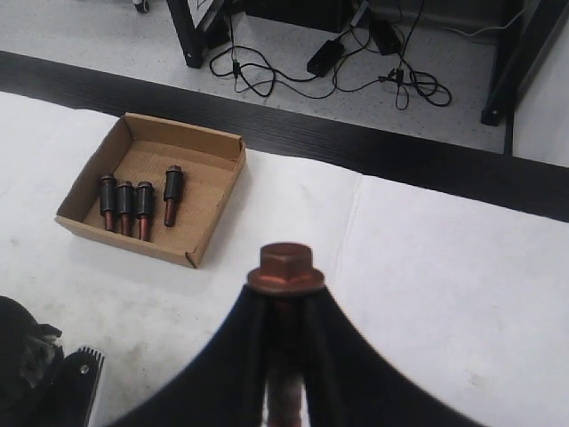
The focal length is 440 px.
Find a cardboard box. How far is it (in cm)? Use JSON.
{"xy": [218, 191], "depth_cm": 51.0}
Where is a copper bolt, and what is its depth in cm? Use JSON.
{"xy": [284, 266], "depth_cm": 10.8}
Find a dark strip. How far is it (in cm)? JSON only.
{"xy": [399, 157], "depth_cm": 52.8}
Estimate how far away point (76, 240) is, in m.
0.487
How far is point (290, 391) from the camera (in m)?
0.111
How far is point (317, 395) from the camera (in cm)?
8.9
